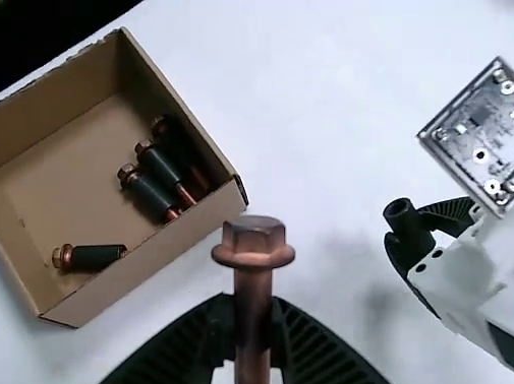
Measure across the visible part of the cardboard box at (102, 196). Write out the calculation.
True size ≈ 16.5 cm
Opposite edges: (24, 87), (155, 271)
Size in pixels = √((155 - 24)² + (271 - 87)²) = 226 px
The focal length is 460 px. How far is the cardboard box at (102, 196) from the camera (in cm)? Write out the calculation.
Distance = focal length · true size / size in pixels = 460 · 16.5 / 226 = 33.6 cm
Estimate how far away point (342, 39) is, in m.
0.397
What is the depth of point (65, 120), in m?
0.376
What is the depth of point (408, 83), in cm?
37.6
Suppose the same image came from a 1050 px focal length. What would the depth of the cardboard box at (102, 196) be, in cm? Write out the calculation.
Distance = focal length · true size / size in pixels = 1050 · 16.5 / 226 = 76.7 cm
